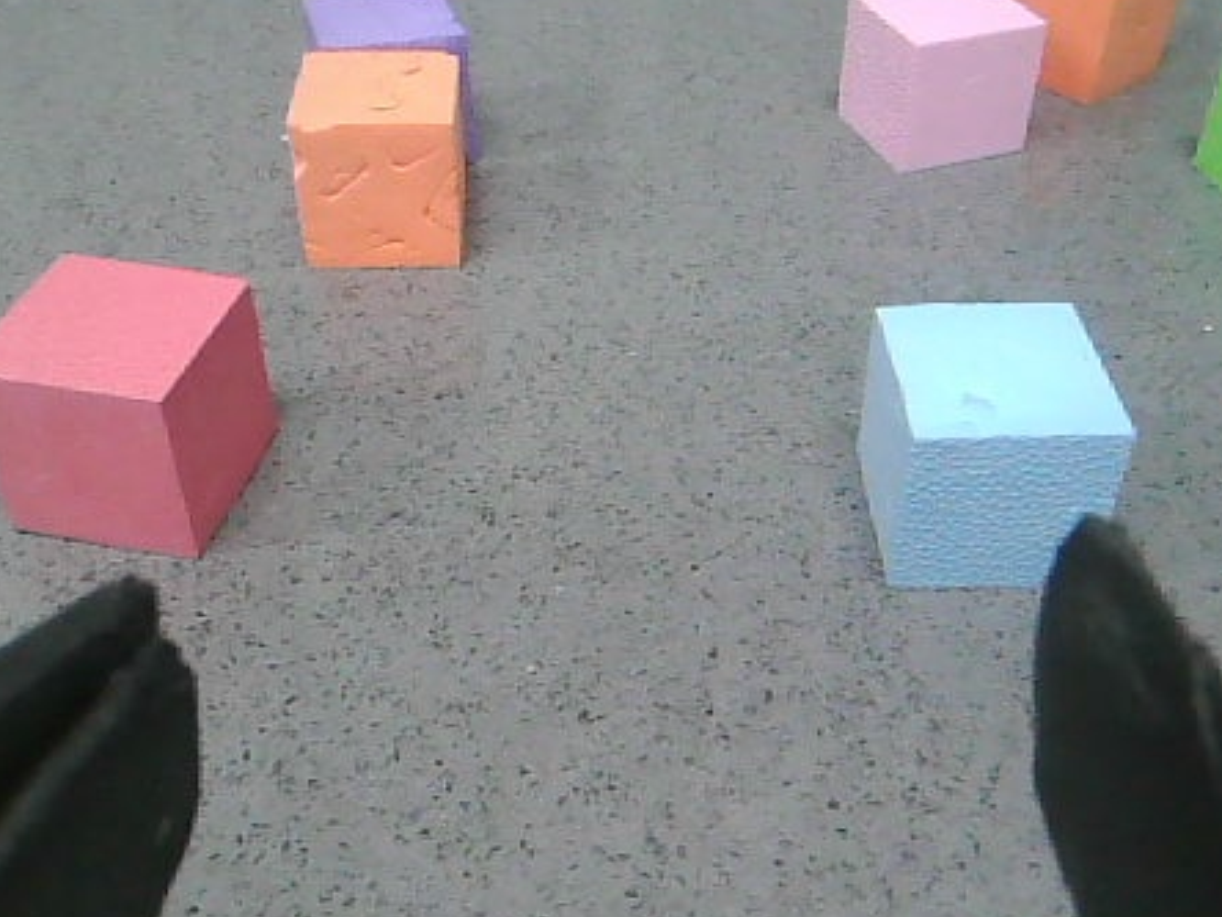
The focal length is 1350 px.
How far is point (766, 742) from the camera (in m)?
0.351
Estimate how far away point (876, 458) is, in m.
0.409
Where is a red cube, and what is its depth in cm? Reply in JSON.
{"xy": [116, 395], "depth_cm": 36.3}
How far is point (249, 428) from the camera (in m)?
0.422
